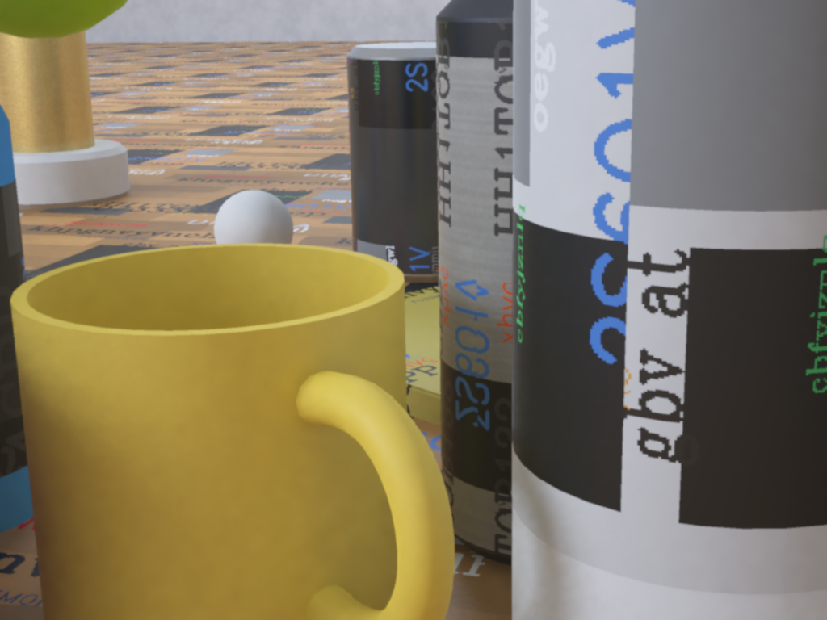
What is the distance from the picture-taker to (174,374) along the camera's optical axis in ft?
0.713

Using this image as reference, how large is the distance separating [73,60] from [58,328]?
63.1 centimetres

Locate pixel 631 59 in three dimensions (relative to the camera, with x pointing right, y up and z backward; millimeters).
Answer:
(33, 38, -184)

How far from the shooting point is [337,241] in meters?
0.682

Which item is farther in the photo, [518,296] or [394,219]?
[394,219]

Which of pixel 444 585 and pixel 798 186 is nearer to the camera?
pixel 798 186

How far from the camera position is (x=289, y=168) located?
38.07 inches

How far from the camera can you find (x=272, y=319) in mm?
294

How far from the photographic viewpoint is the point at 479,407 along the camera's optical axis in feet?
0.940

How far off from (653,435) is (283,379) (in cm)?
6.8

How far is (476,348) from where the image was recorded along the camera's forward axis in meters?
0.283

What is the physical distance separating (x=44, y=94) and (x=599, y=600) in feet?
2.233

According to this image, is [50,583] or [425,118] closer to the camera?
[50,583]

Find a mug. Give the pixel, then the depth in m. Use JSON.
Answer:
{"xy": [228, 439], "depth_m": 0.221}

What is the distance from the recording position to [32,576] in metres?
0.295

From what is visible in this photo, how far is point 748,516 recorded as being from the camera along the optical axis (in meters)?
0.195

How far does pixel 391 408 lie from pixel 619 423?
39 millimetres

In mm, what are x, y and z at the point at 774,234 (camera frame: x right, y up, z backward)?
(54, 11, -183)
